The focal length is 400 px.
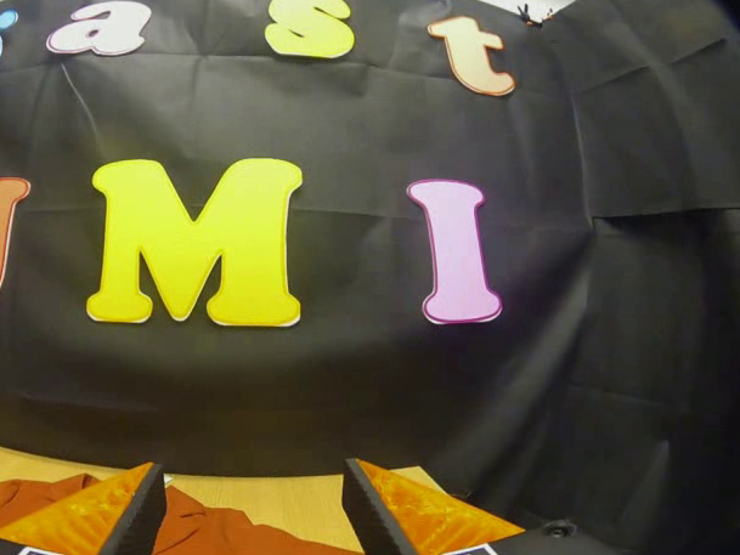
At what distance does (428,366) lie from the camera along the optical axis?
71.5 centimetres

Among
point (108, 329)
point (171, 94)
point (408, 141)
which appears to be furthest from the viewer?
point (408, 141)

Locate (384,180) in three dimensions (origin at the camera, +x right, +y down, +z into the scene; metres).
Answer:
(0.034, -0.203, 0.711)

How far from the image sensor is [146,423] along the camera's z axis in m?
0.556

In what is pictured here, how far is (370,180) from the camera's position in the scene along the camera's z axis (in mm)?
700

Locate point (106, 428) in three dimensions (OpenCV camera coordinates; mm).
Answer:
(-454, 313, 533)

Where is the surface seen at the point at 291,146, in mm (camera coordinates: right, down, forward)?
(-130, -270, 662)

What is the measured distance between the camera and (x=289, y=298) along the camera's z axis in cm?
61.4

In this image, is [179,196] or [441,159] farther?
[441,159]

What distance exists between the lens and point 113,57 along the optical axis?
1.794ft

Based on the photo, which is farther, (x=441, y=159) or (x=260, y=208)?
(x=441, y=159)

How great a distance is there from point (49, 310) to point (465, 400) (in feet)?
2.663

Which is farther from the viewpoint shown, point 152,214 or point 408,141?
point 408,141

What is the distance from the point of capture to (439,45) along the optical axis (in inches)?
32.91

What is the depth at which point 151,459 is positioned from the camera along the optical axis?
0.577m

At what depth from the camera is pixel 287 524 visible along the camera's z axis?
0.494m

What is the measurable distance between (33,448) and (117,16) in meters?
1.102

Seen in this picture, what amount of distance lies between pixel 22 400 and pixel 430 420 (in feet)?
2.607

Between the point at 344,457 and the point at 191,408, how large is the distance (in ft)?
1.052

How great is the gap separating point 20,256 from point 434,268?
2.421 feet

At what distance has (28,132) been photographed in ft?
1.510

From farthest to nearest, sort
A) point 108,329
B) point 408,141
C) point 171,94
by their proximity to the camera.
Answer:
1. point 408,141
2. point 171,94
3. point 108,329

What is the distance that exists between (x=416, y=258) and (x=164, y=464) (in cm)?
64.5
